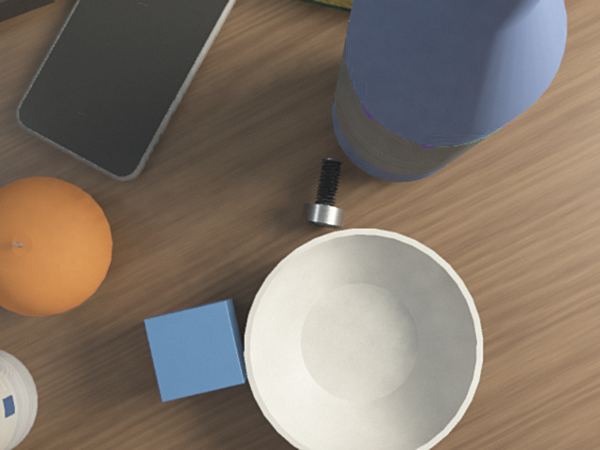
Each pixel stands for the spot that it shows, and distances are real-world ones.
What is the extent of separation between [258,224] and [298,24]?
11.3 centimetres

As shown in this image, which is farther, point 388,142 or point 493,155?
point 493,155

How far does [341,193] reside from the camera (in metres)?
0.506

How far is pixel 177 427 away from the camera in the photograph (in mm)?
500

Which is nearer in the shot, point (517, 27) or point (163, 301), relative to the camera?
point (517, 27)

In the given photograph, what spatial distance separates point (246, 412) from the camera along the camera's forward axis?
1.641ft

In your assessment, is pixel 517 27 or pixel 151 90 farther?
pixel 151 90

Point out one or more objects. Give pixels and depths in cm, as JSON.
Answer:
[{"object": "cube", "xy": [196, 350], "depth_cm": 46.0}]

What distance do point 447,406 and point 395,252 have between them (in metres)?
0.083

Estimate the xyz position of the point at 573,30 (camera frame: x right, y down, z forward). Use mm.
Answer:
(152, -108, 510)

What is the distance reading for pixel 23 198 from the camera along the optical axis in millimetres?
446

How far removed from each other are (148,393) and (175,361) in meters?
0.052

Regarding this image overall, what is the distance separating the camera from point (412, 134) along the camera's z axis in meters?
0.342

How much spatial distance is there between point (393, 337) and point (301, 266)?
2.60 inches

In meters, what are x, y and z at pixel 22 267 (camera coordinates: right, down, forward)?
(-0.132, 0.020, 0.439)

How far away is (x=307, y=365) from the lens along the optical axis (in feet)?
1.631

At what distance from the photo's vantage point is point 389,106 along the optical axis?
0.320m

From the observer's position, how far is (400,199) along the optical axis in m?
0.505
